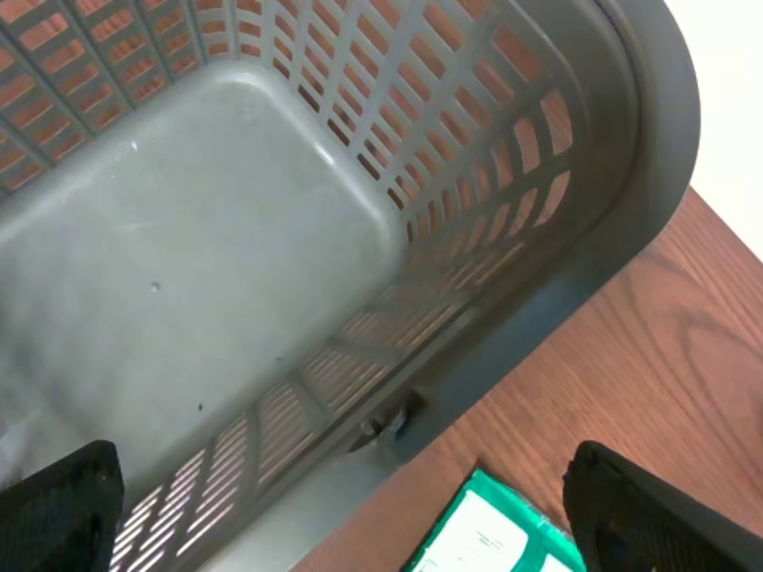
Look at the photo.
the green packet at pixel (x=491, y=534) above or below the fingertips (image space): below
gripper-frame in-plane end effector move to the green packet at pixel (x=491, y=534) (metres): 0.119 to the right, 0.284 down
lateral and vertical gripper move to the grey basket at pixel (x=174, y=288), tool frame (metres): 0.132 to the left, 0.107 down
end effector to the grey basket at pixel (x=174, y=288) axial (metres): 0.292
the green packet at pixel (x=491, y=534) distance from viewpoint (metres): 0.407
